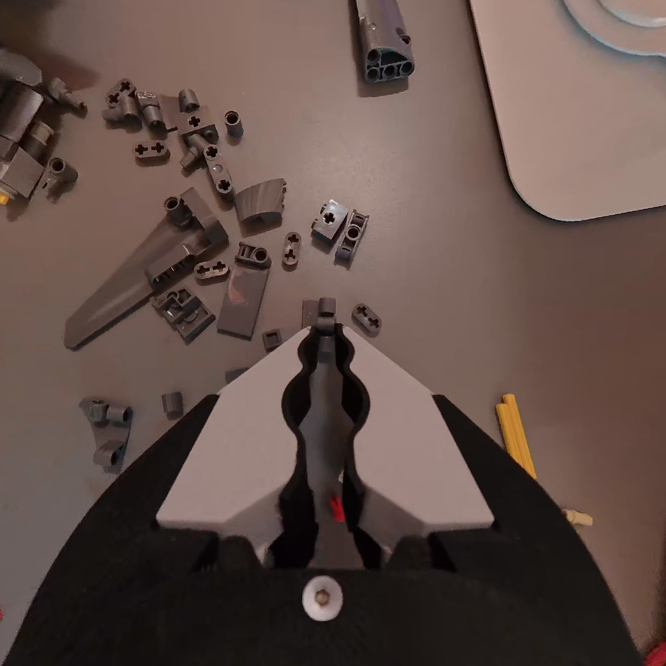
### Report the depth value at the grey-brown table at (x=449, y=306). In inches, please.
The depth is 6.5 inches.

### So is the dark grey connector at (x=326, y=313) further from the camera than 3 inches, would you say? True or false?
True.

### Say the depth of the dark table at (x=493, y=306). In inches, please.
Somewhere near 6.5 inches.

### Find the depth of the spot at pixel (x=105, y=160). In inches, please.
The depth is 6.5 inches.

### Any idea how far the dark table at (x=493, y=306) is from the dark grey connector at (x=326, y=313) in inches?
roughly 3.2 inches

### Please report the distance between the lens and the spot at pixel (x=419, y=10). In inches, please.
Maybe 7.3 inches.

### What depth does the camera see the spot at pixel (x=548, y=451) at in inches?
Roughly 6.2 inches from the viewpoint.

